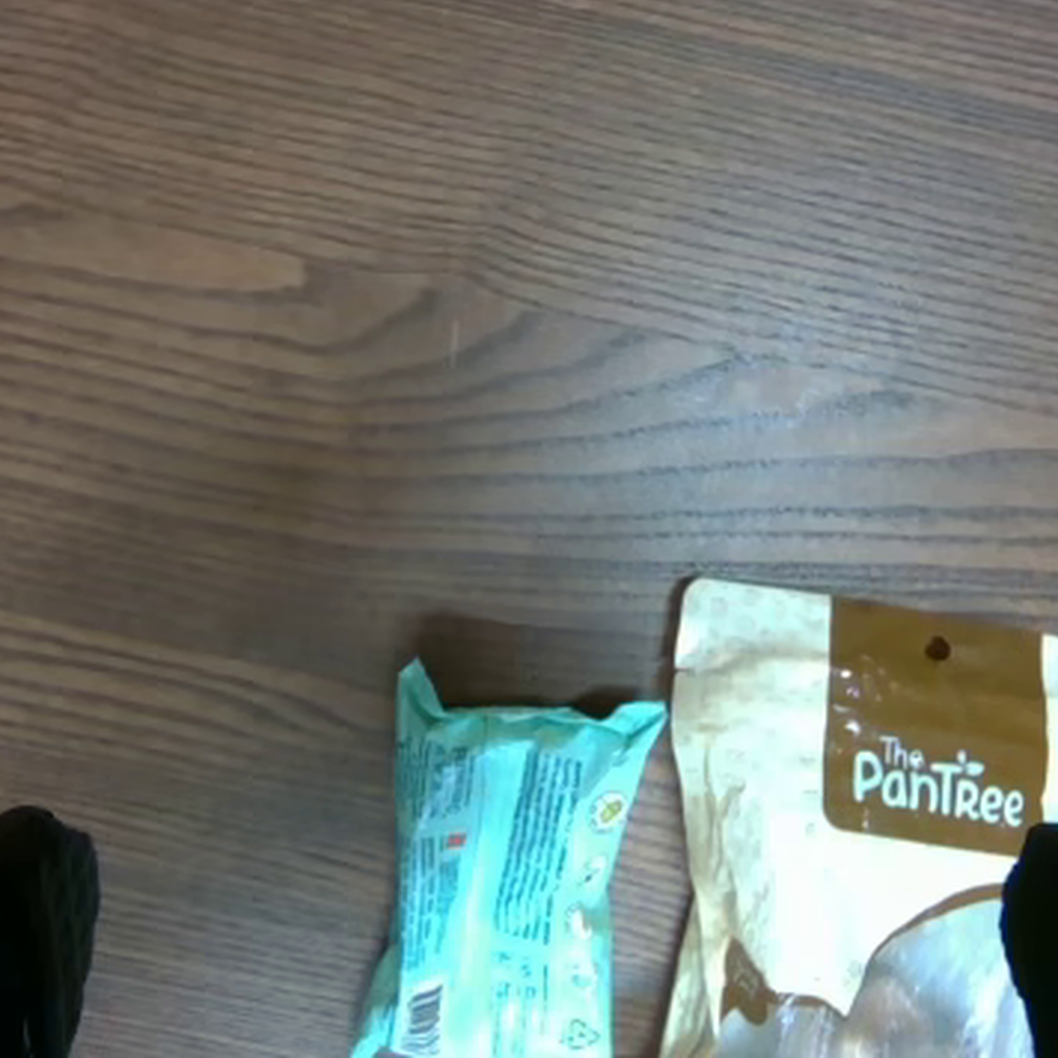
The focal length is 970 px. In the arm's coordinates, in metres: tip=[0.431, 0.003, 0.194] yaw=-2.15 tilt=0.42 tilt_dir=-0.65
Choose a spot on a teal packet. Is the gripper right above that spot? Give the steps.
Teal packet: at (515, 777)
Where the gripper would land: (515, 611)
Gap right in the picture ~ 0.000 m
Gap up in the picture ~ -0.042 m
Picture right, in the arm's axes = (cos(yaw), sin(yaw)) = (cos(-2.15), sin(-2.15)) = (-0.547, -0.837)
Picture up, in the arm's axes = (-sin(yaw), cos(yaw)) = (0.837, -0.547)
Move = gap right * picture right + gap up * picture up = 0.000 * (-0.547, -0.837) + (-0.042) * (0.837, -0.547) = (-0.035, 0.023) m
Target = tip + move = (0.431, 0.003) + (-0.035, 0.023) = (0.396, 0.026) m
Distance to move = sqrt((-0.035)**2 + 0.023**2) = 0.042 m
Lined up (within 0.02 m)? 0.042 >= 0.02, so no
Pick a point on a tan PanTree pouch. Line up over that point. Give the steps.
Tan PanTree pouch: at (890, 732)
Where the gripper would land: (515, 611)
Gap right in the picture ~ 0.106 m
Gap up in the picture ~ -0.031 m
Picture right, in the arm's axes = (cos(yaw), sin(yaw)) = (cos(-2.15), sin(-2.15)) = (-0.547, -0.837)
Picture up, in the arm's axes = (-sin(yaw), cos(yaw)) = (0.837, -0.547)
Move = gap right * picture right + gap up * picture up = 0.106 * (-0.547, -0.837) + (-0.031) * (0.837, -0.547) = (-0.084, -0.072) m
Target = tip + move = (0.431, 0.003) + (-0.084, -0.072) = (0.347, -0.069) m
Distance to move = sqrt((-0.084)**2 + (-0.072)**2) = 0.111 m
Lined up already (within 0.02 m)? 0.111 >= 0.02, so no
